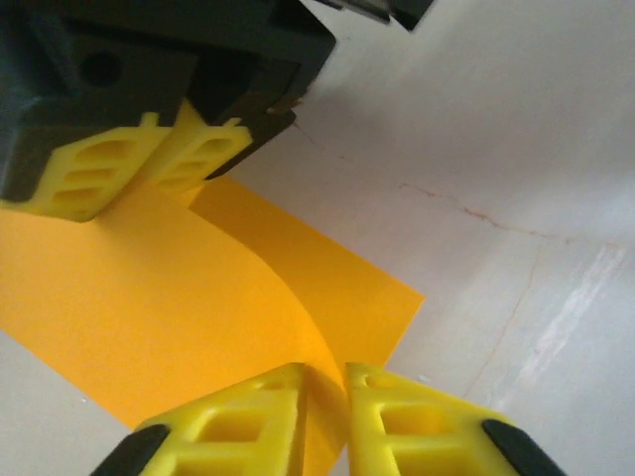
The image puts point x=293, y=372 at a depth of 8.4 cm.
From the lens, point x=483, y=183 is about 14.0 cm away.
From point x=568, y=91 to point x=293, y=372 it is 13.8 cm.
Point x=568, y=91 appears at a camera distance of 14.0 cm.
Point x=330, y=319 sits 14.1 cm from the camera.
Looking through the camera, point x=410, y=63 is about 15.0 cm away.
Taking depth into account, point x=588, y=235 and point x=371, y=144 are 8.2 cm apart.
